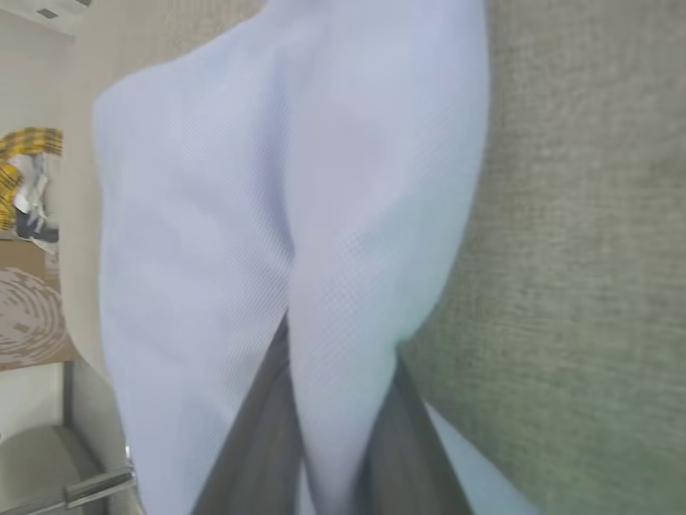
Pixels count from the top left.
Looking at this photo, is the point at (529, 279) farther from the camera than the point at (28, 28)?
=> no
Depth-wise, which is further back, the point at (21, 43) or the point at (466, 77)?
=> point at (21, 43)
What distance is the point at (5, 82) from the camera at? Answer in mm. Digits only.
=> 1317
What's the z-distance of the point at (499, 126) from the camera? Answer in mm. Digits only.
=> 90
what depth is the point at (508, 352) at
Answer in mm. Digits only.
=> 93
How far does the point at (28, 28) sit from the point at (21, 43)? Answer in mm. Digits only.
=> 82
